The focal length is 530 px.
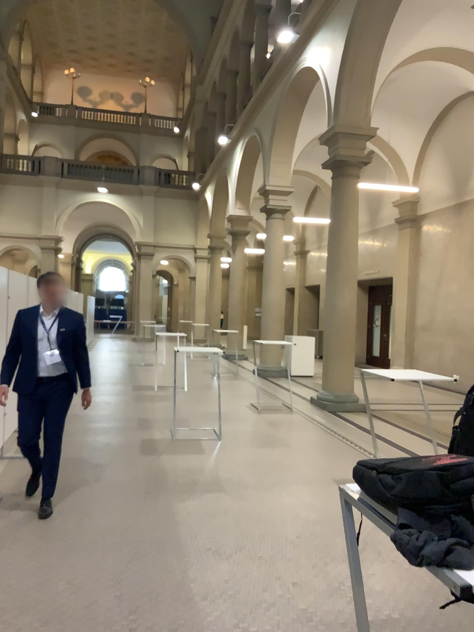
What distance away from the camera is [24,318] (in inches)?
161

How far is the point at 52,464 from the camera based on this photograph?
4074 mm

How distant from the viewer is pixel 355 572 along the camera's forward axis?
2082 millimetres

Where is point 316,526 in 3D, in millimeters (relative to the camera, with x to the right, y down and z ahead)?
(587, 1592, 3896)

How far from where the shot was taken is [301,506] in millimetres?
4270

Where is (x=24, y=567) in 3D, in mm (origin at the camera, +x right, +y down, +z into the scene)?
(-1267, 1551, 3178)

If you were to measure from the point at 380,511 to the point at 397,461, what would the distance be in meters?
0.13

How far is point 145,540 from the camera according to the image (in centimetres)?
357

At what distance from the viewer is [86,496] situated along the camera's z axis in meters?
4.32

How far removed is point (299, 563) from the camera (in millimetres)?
3332

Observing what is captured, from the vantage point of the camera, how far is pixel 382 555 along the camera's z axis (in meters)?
3.54

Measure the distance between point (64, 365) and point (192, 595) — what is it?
193 cm

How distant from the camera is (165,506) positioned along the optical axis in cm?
419

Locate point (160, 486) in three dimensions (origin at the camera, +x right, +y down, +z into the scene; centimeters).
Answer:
(-66, 154, 461)
